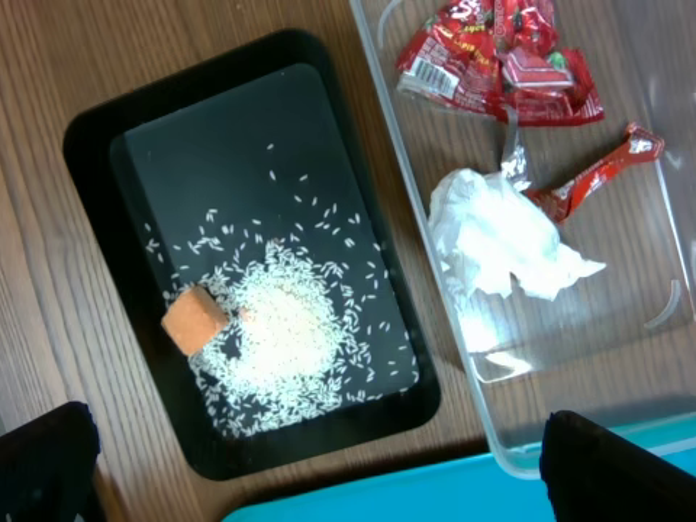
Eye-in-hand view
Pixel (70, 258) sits 349 millimeters from the camera.
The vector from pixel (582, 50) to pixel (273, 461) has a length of 354 millimeters.
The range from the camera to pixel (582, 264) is 296 millimeters.
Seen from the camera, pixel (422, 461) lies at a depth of 362 millimeters.
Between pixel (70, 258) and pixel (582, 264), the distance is 361 millimeters.
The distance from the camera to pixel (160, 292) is 347 millimeters.
